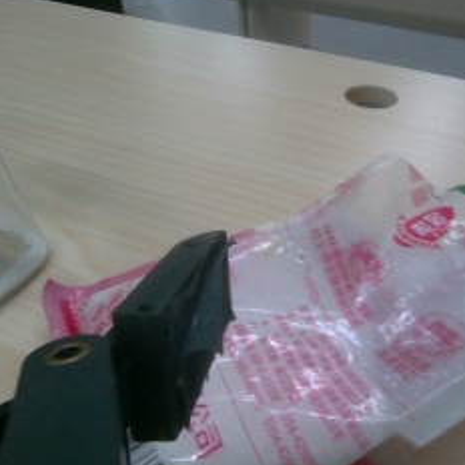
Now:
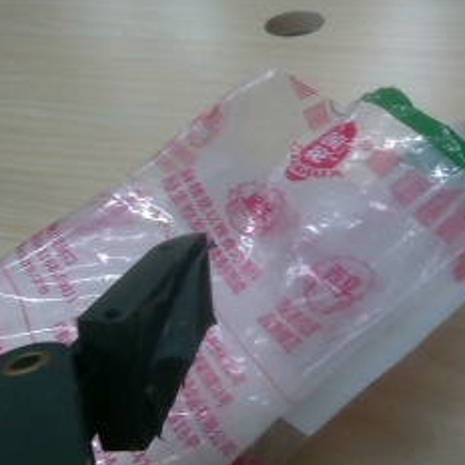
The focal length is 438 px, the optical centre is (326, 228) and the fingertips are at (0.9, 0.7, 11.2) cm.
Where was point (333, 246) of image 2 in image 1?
[434, 304]
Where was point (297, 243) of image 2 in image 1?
[405, 297]
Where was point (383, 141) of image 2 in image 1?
out of view
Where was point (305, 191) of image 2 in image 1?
[411, 256]
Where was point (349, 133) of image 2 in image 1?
[449, 216]
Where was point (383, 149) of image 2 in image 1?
out of view
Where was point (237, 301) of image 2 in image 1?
[355, 334]
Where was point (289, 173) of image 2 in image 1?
[397, 238]
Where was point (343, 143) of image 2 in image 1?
[443, 223]
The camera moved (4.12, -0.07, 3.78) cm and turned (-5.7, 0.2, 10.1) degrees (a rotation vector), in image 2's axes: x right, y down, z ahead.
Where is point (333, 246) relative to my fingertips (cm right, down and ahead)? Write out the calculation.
In image 1: (434, 304)
Lens distortion: small
Without the rotation = (434, 304) rotated by (5.7, -0.2, -10.1) degrees = (439, 240)
Shift in x = 439 - 333 = 106 px
Pixels from centre = 439 - 326 = 113 px
Depth = (focal length * move right - pixels from centre * move ahead) / shift = (438 * 4.12 - 113 * 3.78) / 106 = (1804.56 - 427.14) / 106 = 1377.42 / 106 = 13.0 cm
Right of the camera = (x - centre x) * depth / focal length = (333 - 326) * 13.0 / 438 = 0.2 cm
Down from the camera = (y - centre y) * depth / focal length = (246 - 228) * 13.0 / 438 = 0.5 cm
Offset = (right, down, depth) - fingertips = (0.2, 0.5, 13.0) - (0.9, 0.7, 11.2) = (-0.7, -0.2, 1.8) cm
Between the fingers? no
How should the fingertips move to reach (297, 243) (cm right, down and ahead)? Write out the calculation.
In image 1: (405, 297)
Lens distortion: small
Without the rotation = (405, 297) rotated by (5.7, -0.2, -10.1) degrees = (410, 239)
Shift in x = 410 - 297 = 113 px
Pixels from centre = 410 - 326 = 84 px
Depth = (focal length * move right - pixels from centre * move ahead) / shift = (438 * 4.12 - 84 * 3.78) / 113 = (1804.56 - 317.52) / 113 = 1487.04 / 113 = 13.2 cm
Right of the camera = (x - centre x) * depth / focal length = (297 - 326) * 13.2 / 438 = -0.9 cm
Down from the camera = (y - centre y) * depth / focal length = (243 - 228) * 13.2 / 438 = 0.5 cm
Offset = (right, down, depth) - fingertips = (-0.9, 0.5, 13.2) - (0.9, 0.7, 11.2) = (-1.8, -0.2, 2.0) cm
Between the fingers? no
